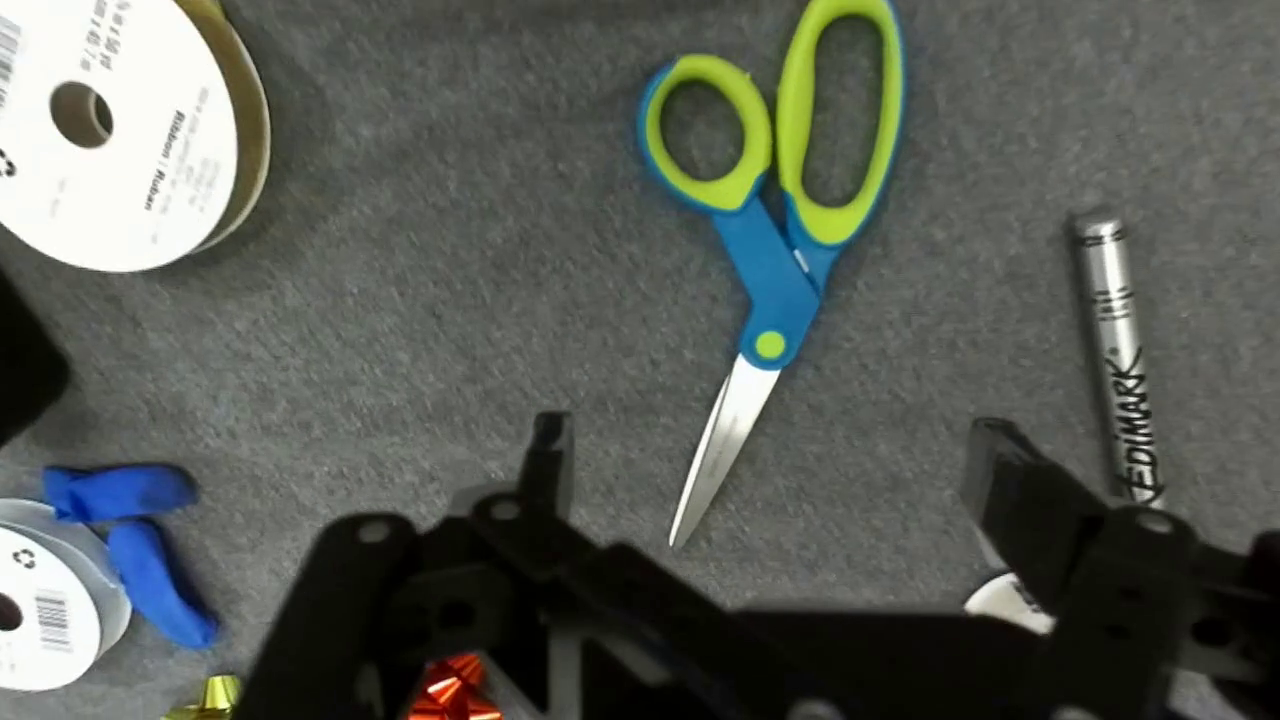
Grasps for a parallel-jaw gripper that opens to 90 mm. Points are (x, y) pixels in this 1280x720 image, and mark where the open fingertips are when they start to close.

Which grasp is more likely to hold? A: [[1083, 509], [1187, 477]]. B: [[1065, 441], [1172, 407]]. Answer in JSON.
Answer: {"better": "B", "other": "slips"}

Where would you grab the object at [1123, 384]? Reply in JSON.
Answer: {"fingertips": [[1057, 373], [1165, 345]]}

